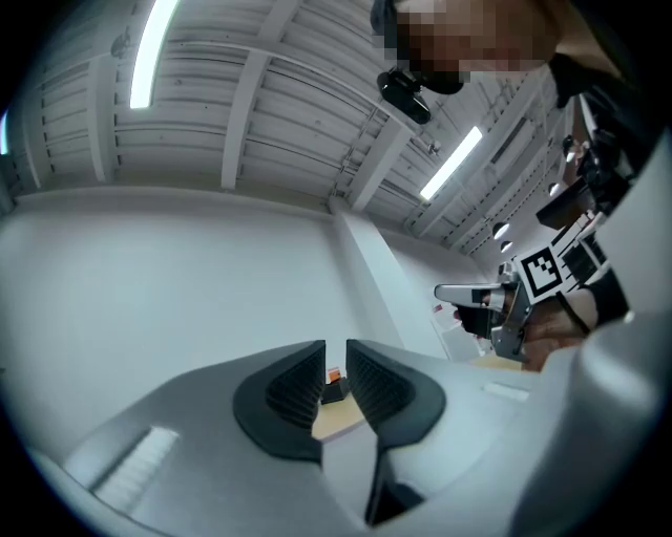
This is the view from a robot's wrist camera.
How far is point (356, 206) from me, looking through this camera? 206.9 cm
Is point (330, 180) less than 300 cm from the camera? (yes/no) yes
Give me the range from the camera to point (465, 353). 120.4 cm
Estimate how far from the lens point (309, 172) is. 182.4 cm
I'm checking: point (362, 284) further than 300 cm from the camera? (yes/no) no
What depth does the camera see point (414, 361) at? 6.7 cm
